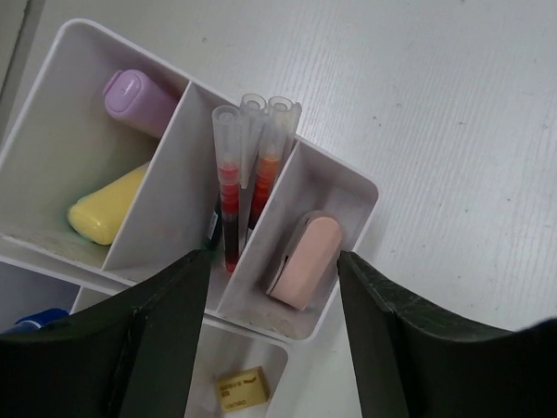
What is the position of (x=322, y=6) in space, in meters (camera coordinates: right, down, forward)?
(0.033, -0.149, 0.270)

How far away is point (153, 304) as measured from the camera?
90mm

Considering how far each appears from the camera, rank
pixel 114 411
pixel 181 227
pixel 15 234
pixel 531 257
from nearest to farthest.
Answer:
pixel 114 411, pixel 15 234, pixel 181 227, pixel 531 257

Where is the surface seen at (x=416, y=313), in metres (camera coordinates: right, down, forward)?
(0.031, 0.024, 0.081)

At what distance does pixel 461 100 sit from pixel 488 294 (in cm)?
13.4

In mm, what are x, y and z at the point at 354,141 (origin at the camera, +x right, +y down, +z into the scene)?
(54, -48, 259)

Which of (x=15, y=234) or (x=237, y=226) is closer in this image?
(x=15, y=234)

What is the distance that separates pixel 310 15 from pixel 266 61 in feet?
0.15

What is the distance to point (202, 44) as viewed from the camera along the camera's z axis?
0.28 metres

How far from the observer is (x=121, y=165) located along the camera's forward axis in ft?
0.67

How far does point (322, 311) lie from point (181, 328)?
93mm

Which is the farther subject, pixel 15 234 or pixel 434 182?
pixel 434 182

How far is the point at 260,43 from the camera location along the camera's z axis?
275mm

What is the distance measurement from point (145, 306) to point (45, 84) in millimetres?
113

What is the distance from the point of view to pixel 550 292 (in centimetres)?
23.1

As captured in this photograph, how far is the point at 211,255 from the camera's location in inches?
9.89

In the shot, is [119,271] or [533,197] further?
[533,197]

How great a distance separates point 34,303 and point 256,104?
14.3cm

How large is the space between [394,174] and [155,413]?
21.2 cm

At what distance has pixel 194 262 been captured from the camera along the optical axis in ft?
0.42

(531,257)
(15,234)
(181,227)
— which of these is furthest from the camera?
(531,257)

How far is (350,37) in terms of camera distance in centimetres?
26.5

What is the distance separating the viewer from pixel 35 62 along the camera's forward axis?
30.5cm
